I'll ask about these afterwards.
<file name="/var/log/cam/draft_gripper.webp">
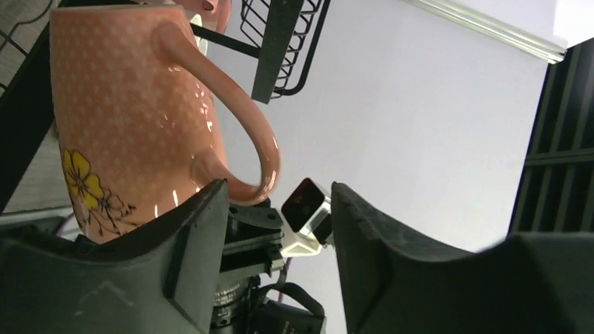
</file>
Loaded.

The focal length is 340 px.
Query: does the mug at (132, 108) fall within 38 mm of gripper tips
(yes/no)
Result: no
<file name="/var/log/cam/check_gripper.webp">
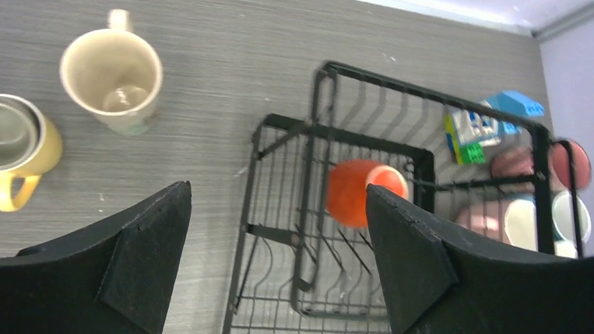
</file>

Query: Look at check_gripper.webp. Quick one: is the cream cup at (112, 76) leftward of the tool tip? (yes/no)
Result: yes
